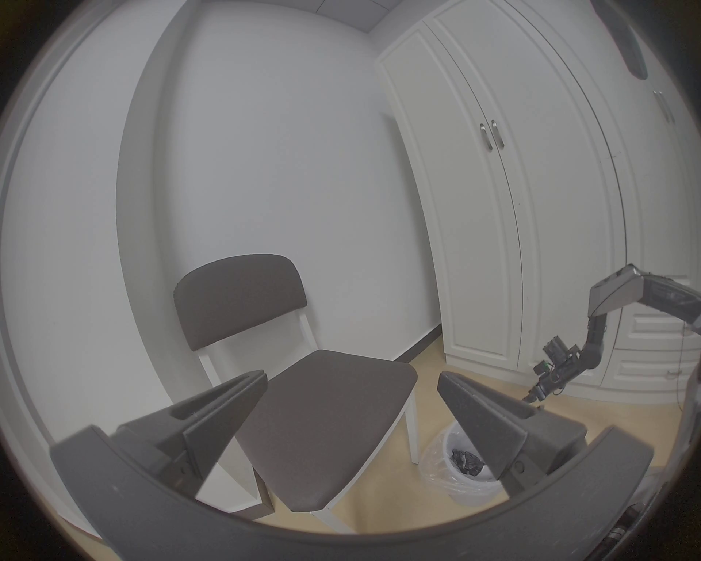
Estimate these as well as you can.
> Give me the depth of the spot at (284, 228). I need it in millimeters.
692 millimeters.
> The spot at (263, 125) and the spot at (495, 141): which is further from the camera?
The spot at (263, 125).
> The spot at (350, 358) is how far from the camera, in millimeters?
535 millimeters.
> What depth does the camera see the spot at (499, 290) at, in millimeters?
643 millimeters.
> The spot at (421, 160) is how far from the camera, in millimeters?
747 millimeters.
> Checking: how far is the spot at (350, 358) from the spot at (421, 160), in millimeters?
878 millimeters.
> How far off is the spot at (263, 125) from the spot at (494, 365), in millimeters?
1509 millimeters.
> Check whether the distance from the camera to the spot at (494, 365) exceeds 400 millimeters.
Yes.
